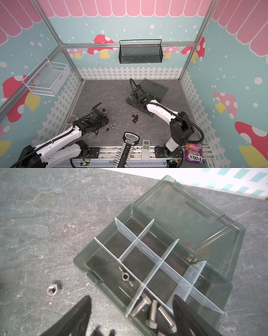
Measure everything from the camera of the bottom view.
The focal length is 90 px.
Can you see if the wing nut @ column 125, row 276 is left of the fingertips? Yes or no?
yes
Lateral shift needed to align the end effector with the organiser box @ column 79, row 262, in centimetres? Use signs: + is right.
-11.6
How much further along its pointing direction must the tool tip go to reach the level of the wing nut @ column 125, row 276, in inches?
4.6
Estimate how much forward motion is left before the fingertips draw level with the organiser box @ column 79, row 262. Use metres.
0.115
